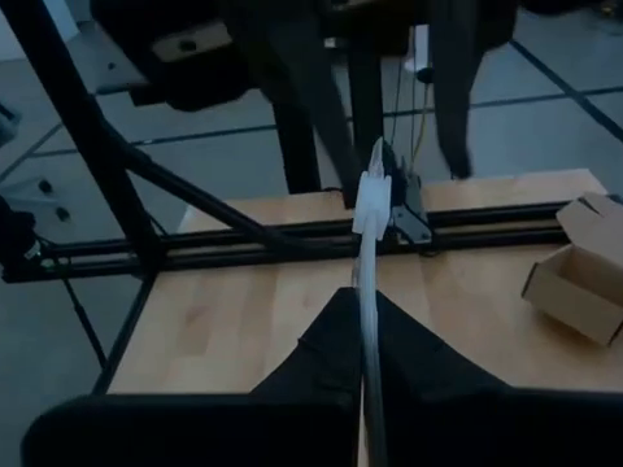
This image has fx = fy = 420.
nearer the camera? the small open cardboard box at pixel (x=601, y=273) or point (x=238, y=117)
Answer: the small open cardboard box at pixel (x=601, y=273)
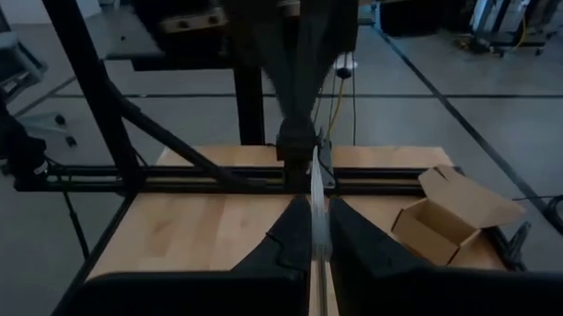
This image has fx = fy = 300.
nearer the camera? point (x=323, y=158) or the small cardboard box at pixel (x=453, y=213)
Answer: the small cardboard box at pixel (x=453, y=213)
